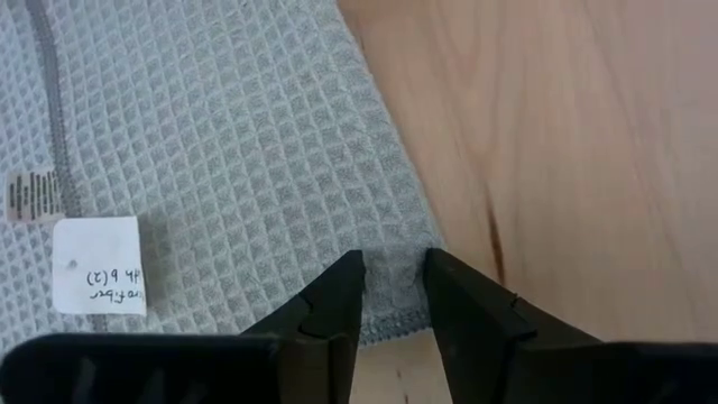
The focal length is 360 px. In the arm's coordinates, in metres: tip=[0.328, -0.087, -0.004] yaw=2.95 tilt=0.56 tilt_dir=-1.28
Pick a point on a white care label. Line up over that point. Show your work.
White care label: pixel (100, 266)
Going straight down, the gripper lands at: (397, 269)
Error right in the picture ≈ -0.102 m
Error up in the picture ≈ 0.001 m
Picture right, in the arm's axes = (cos(yaw), sin(yaw)) = (cos(2.95), sin(2.95)) = (-0.982, 0.190)
Picture up, in the arm's axes = (-sin(yaw), cos(yaw)) = (-0.190, -0.982)
Move = error right · picture right + error up · picture up = -0.102 · (-0.982, 0.190) + 0.001 · (-0.190, -0.982) = (0.100, -0.020) m
Goal = tip + move = (0.328, -0.087) + (0.100, -0.020) = (0.428, -0.107) m
Length of the move = √(0.100² + (-0.020)²) = 0.102 m
Lined up before moving (within 0.02 m)? 0.102 ≥ 0.02, so no
